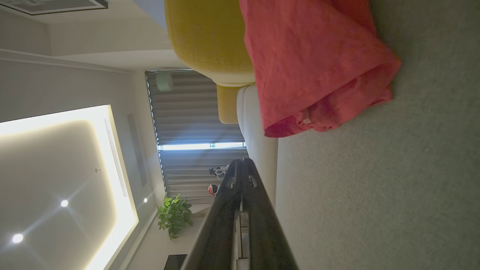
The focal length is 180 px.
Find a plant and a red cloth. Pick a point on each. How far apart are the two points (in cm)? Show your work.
Plant: pixel (174, 213), depth ≈ 352.2 cm
Red cloth: pixel (325, 66), depth ≈ 13.4 cm
Difference across the image ≈ 184.1 cm
Depth difference = 352.2 − 13.4 = 338.8 cm
Straight-line distance = √(difference across the image² + depth difference²) = √(184.1² + 338.8²) = 385.6 cm
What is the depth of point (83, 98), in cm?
236.5
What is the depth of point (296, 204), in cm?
31.6
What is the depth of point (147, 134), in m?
3.860
